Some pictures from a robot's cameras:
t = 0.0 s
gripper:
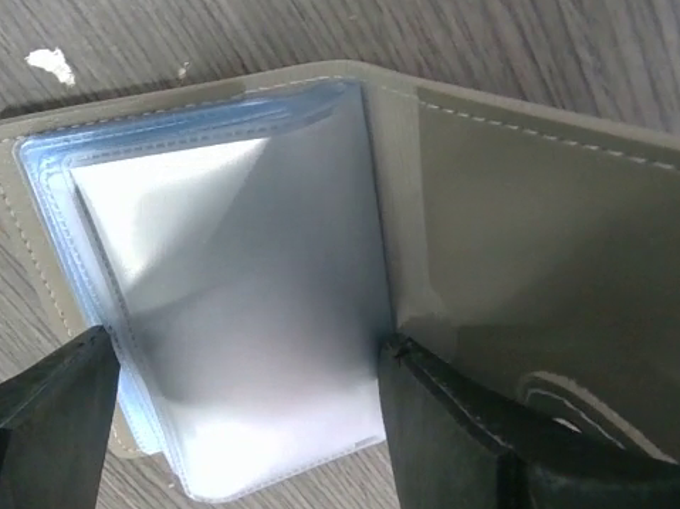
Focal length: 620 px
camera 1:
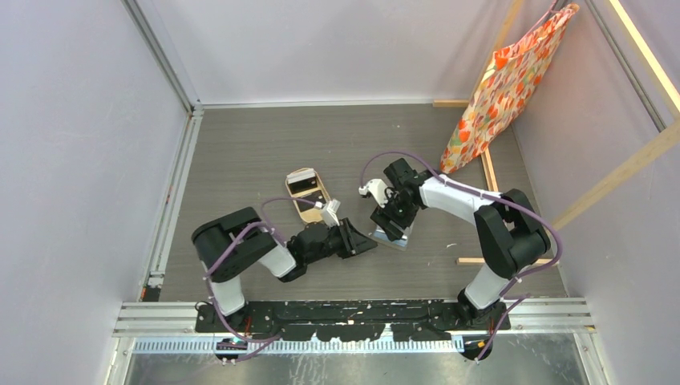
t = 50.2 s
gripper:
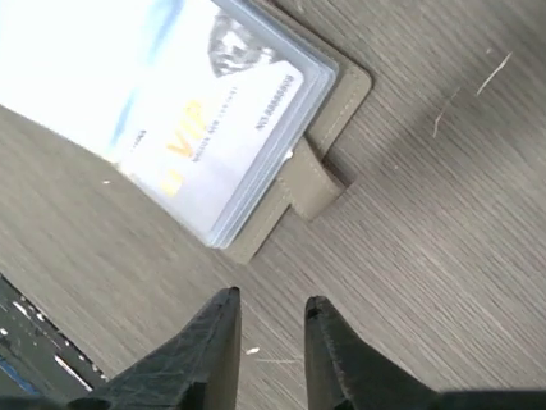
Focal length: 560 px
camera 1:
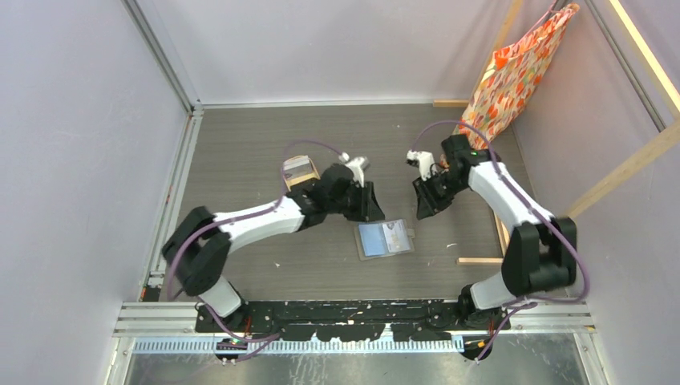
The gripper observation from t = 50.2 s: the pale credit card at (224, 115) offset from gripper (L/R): Left 0.019 m
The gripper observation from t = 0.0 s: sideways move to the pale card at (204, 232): Left 0.008 m
